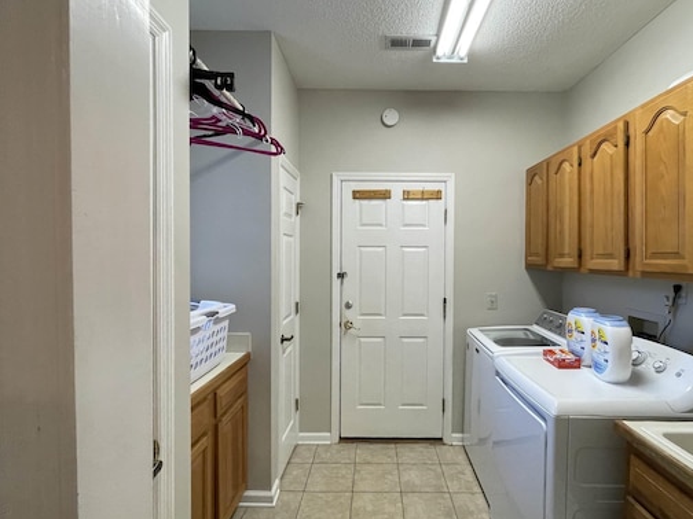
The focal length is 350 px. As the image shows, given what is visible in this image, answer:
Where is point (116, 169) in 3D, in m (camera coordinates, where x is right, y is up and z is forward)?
(-0.27, 0.11, 0.44)

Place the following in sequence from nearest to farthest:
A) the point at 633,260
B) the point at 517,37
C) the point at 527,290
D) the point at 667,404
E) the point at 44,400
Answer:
the point at 44,400, the point at 667,404, the point at 633,260, the point at 517,37, the point at 527,290

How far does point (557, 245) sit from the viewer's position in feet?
7.02

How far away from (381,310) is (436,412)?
918mm

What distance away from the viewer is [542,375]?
151 cm

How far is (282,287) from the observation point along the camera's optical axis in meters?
2.28

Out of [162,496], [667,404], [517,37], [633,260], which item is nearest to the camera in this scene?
[162,496]

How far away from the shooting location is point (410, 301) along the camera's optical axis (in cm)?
274

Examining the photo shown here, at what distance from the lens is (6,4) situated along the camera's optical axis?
37 cm

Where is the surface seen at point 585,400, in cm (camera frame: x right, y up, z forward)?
(90, -53, 124)

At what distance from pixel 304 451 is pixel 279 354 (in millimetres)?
993

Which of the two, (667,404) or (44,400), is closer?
(44,400)

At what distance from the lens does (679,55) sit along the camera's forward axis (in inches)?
62.0

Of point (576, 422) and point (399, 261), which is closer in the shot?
point (576, 422)

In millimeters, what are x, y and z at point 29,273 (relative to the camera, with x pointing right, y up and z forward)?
(-316, -15, 379)

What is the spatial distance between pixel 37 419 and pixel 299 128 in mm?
2645

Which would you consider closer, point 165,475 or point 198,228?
point 165,475

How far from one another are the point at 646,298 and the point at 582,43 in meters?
1.55

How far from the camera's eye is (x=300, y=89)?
2751 mm

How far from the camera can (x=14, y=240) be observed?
0.38 metres

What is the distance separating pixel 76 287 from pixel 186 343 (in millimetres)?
817

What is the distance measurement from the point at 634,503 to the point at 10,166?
1.73 meters

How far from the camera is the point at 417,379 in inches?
107
